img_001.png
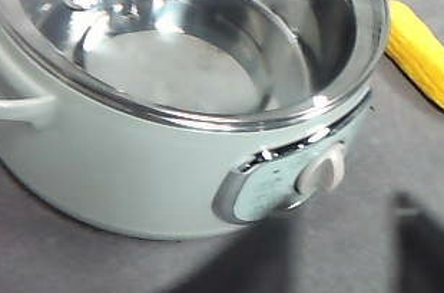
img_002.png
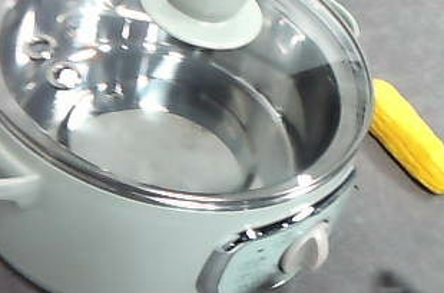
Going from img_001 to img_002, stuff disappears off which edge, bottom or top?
bottom
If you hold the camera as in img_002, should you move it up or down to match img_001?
down
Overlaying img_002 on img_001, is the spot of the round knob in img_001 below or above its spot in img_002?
above
